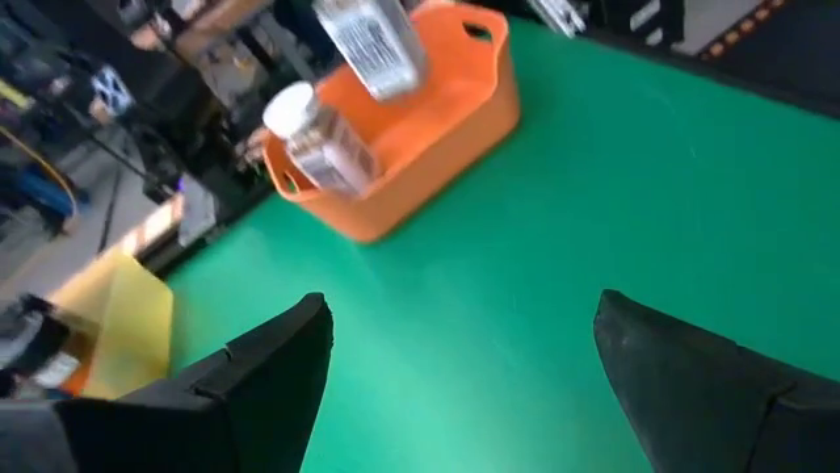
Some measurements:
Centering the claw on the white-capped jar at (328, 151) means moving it 8.2 centimeters left and 0.9 centimeters up.
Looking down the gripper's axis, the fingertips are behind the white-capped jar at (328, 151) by 22.3 centimeters.
